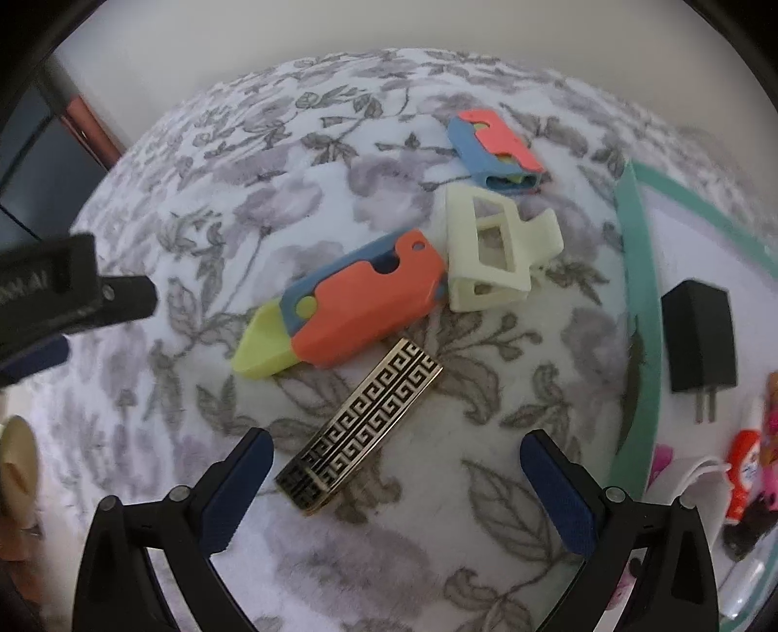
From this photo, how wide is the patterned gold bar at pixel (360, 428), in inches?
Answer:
0.8
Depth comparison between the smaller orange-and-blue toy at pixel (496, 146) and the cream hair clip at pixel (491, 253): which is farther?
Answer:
smaller orange-and-blue toy
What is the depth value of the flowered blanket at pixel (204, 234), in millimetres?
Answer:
171
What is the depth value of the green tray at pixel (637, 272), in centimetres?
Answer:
10.8
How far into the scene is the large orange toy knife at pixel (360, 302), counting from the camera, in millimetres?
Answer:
114
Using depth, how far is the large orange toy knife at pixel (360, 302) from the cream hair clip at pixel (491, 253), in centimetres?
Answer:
5.6
